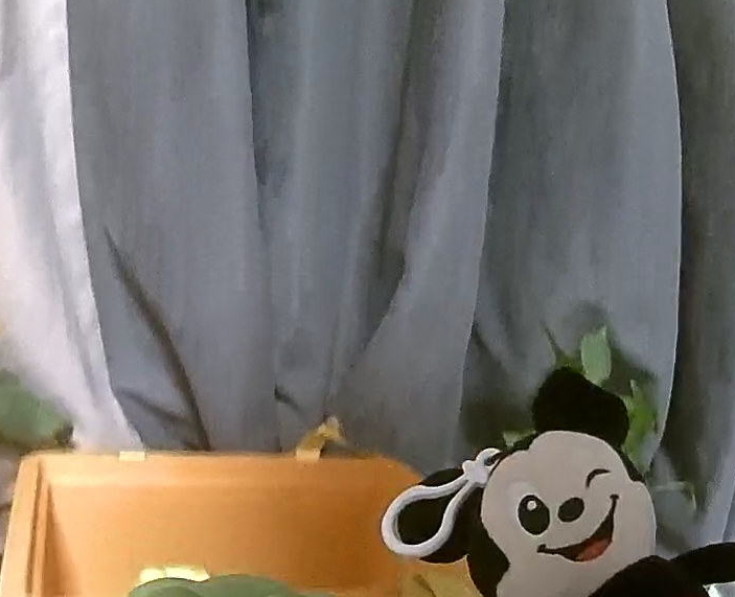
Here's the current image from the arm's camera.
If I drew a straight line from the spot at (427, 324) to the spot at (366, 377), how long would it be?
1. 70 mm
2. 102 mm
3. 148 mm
1
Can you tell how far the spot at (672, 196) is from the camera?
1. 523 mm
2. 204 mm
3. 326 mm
1
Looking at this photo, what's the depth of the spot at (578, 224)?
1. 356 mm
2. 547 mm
2
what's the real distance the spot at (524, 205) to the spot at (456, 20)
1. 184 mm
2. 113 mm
1
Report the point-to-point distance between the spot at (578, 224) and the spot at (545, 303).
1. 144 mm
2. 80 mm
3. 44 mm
2
